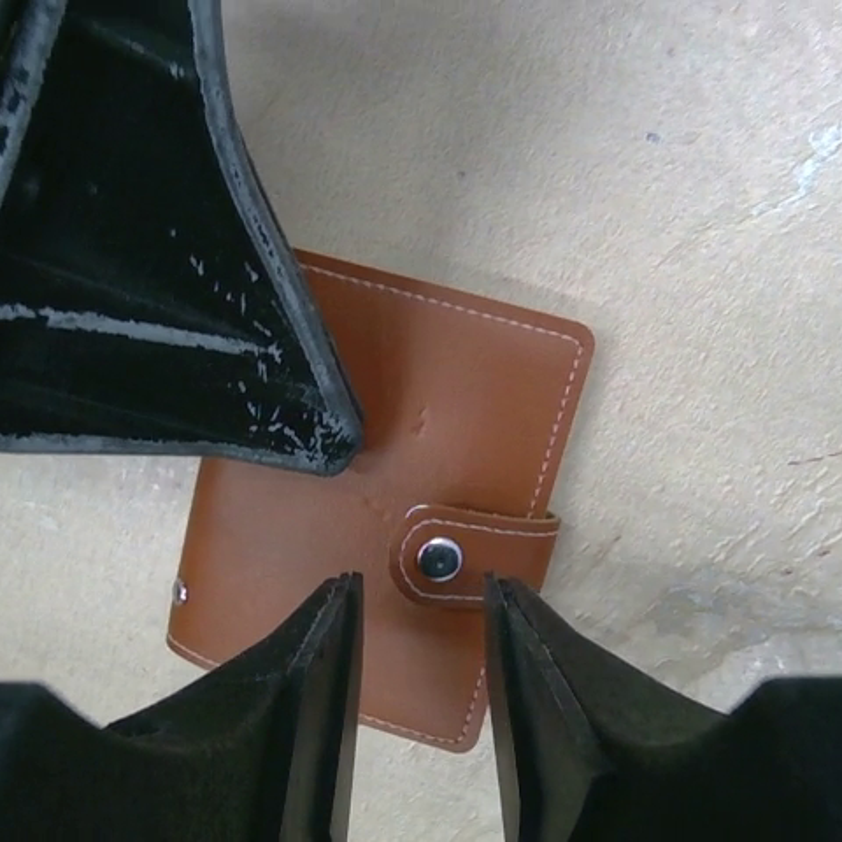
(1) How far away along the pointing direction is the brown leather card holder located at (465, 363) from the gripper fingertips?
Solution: 43 mm from the fingertips.
